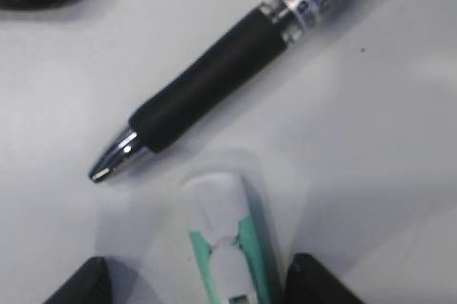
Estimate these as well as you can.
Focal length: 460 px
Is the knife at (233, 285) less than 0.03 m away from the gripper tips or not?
yes

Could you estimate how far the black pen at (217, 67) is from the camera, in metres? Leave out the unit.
0.101

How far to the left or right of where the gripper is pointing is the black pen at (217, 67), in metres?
right 0.005

